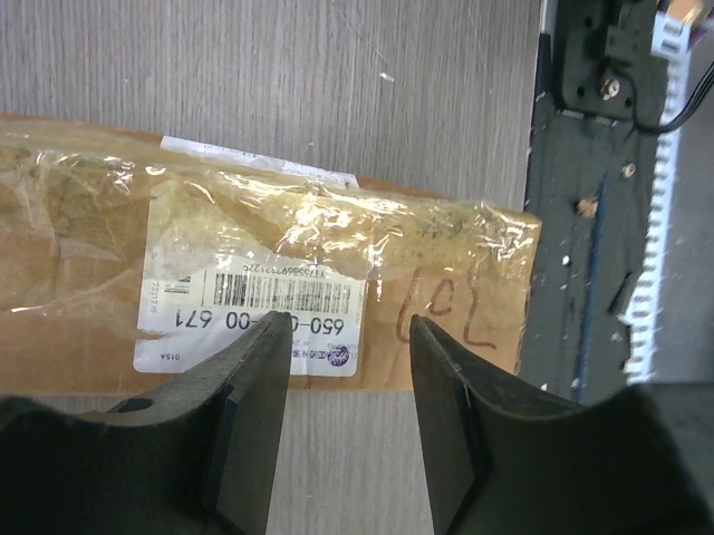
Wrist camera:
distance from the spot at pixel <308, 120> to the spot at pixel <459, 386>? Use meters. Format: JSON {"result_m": 0.166}
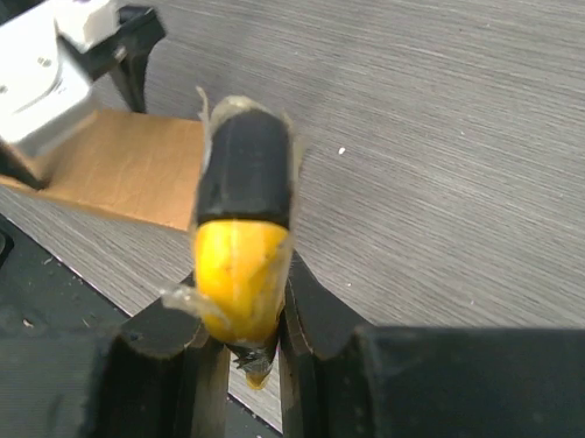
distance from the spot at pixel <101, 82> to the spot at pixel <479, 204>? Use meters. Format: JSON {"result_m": 0.345}
